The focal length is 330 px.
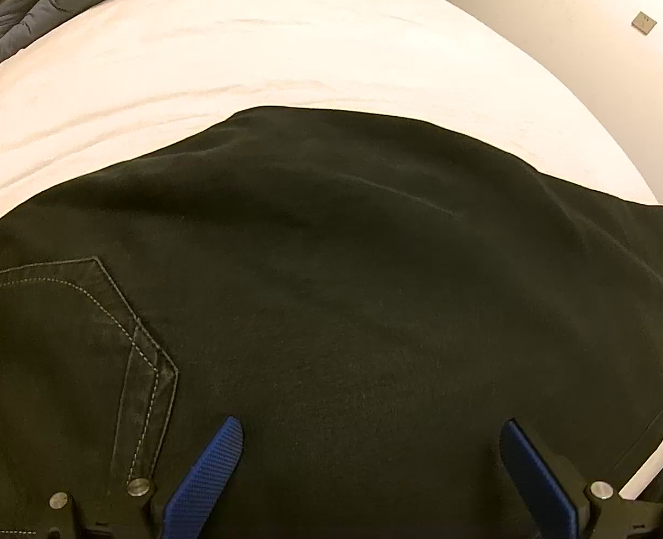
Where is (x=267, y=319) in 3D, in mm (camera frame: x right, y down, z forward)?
(-29, 21, 146)

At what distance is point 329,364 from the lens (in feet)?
0.45

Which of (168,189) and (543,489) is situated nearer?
(543,489)

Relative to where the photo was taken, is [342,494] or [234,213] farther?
[234,213]

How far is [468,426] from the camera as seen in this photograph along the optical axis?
12.8cm

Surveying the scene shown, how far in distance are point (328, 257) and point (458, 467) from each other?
0.371 feet

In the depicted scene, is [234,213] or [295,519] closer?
[295,519]

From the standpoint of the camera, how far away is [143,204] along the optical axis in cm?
17.0

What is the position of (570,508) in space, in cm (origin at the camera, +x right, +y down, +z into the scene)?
(5.6, 5.6, 4.9)

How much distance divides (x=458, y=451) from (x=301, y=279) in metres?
0.10

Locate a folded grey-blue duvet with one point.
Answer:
(40, 2)

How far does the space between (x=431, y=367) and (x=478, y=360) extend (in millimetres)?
24

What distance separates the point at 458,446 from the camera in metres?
0.12

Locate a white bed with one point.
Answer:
(274, 41)

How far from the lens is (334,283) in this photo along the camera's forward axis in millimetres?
154

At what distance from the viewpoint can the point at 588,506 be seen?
0.05 meters

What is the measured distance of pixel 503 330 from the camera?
0.15 m

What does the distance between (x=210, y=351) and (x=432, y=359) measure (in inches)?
3.93

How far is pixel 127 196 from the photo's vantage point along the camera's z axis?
0.17 metres
